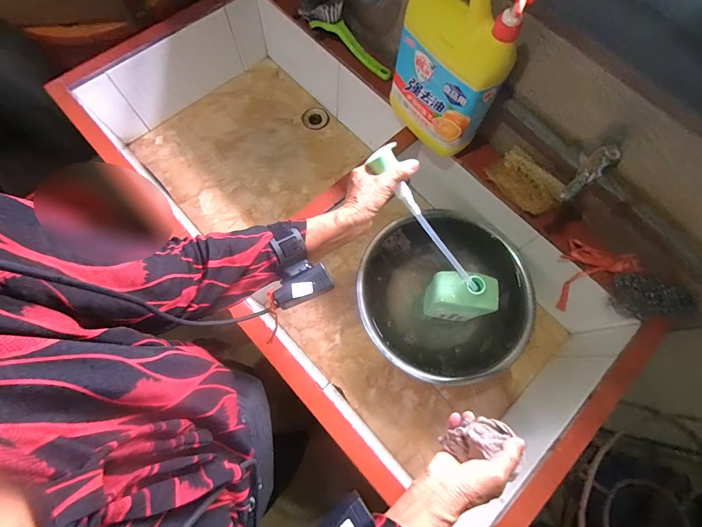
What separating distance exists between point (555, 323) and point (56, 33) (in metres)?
1.601

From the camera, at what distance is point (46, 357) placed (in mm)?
184

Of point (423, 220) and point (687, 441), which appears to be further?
point (687, 441)

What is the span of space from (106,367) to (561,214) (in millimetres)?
701

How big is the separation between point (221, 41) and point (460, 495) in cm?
107.8

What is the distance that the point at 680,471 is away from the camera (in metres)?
0.864

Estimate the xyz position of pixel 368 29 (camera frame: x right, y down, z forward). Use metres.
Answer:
(0.036, -0.485, 0.704)

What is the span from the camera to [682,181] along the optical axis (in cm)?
53.8

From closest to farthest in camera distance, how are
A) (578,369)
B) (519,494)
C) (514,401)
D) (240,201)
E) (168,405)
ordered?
(168,405), (519,494), (578,369), (514,401), (240,201)

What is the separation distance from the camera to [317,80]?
93.4 centimetres

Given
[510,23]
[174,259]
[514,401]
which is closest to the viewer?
[174,259]

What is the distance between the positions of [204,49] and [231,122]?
20.4cm

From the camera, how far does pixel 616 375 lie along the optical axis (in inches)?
21.57

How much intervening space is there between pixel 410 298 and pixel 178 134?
725 millimetres

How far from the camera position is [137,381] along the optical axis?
0.226 m

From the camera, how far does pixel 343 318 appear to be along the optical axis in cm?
73.3

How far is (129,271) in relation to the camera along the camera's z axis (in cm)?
27.4

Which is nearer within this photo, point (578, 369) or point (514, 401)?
point (578, 369)

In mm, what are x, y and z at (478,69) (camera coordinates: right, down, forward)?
(176, -269, 471)

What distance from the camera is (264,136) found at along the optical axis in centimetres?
88.9

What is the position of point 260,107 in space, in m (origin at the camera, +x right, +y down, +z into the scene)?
(-0.245, -0.419, 0.912)

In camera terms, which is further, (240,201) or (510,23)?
(240,201)

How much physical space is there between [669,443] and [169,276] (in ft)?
4.135
